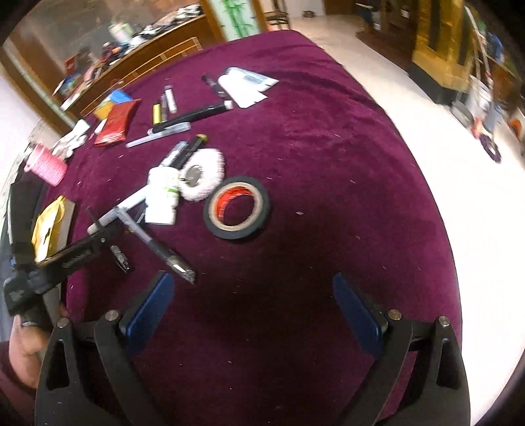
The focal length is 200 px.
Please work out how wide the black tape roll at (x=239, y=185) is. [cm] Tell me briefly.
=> 6.0 centimeters, roughly.
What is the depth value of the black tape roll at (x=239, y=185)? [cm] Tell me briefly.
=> Somewhere near 18.5 centimeters.
